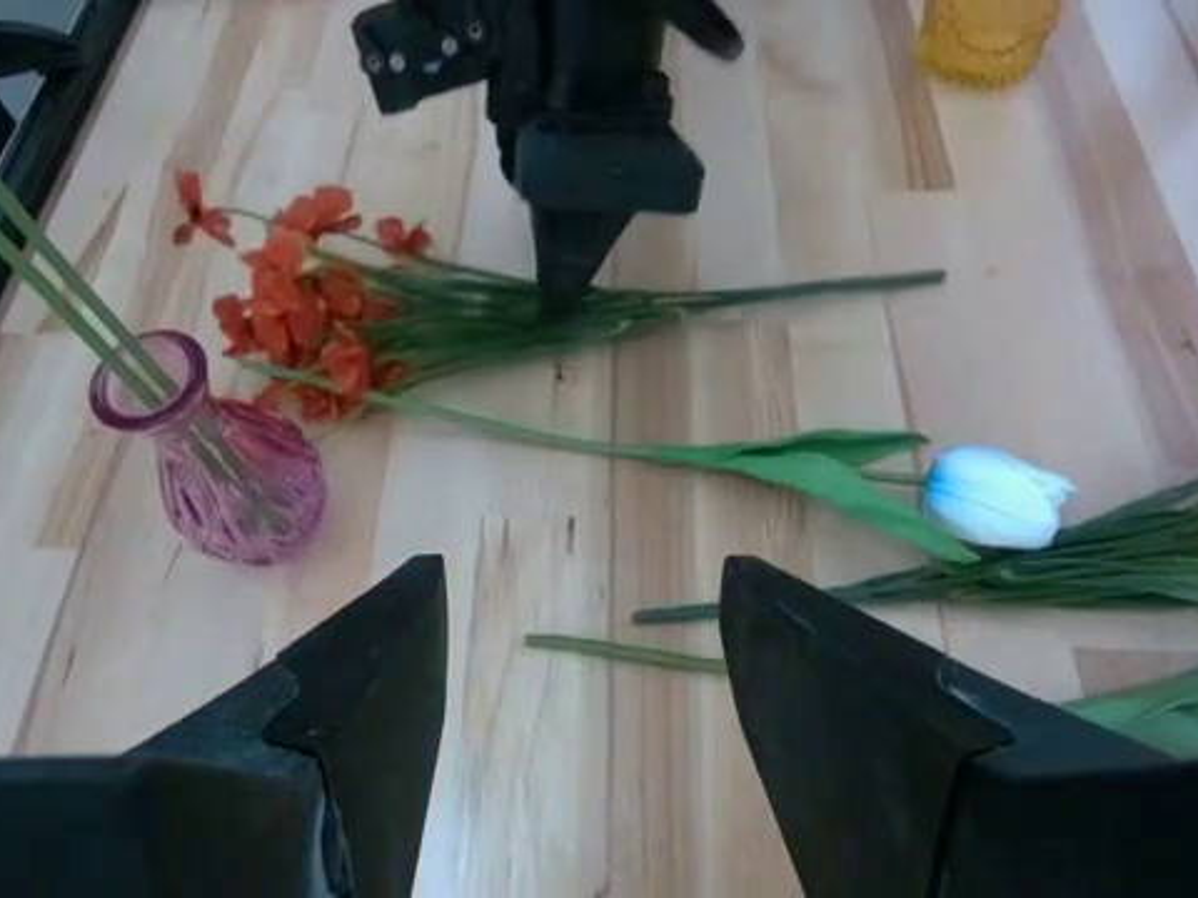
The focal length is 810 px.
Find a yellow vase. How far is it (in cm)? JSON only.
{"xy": [982, 38], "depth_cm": 40.5}
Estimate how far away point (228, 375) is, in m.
0.386
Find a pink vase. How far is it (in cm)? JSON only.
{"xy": [243, 515], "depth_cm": 29.4}
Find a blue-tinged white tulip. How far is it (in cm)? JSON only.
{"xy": [992, 497], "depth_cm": 28.7}
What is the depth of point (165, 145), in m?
0.470
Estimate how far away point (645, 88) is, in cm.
28.4
